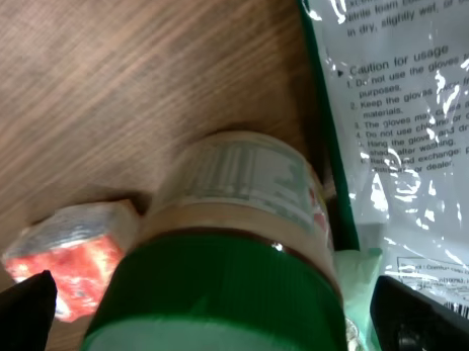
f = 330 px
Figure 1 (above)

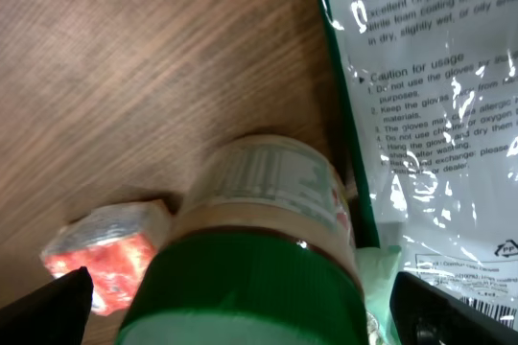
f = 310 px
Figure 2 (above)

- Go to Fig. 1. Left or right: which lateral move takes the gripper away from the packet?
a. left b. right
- a
